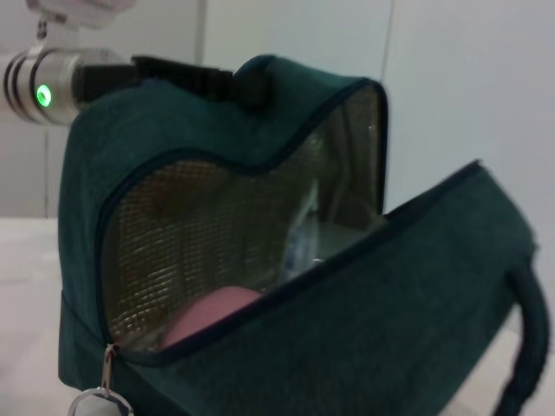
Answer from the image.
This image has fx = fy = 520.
Prompt: The spot at column 28, row 384 and the spot at column 271, row 29: which one is nearer to the camera? Reply in plain English.
Response: The nearer one is the spot at column 28, row 384.

Prompt: The spot at column 38, row 195 and the spot at column 57, row 289: which one is nearer to the camera? Reply in plain English.
Response: The nearer one is the spot at column 57, row 289.

Prompt: The spot at column 186, row 57 and the spot at column 290, row 42: which one is nearer to the camera? Reply in plain English.
Response: The nearer one is the spot at column 290, row 42.

Prompt: At what distance from the camera does the spot at column 477, row 29 appear? Reply in plain English.
Response: Its depth is about 55.5 cm.

Prompt: If you stretched a string from the spot at column 57, row 289 straight to the spot at column 38, row 195, how long would it be? Reply in plain English.
Response: Approximately 95.3 cm.

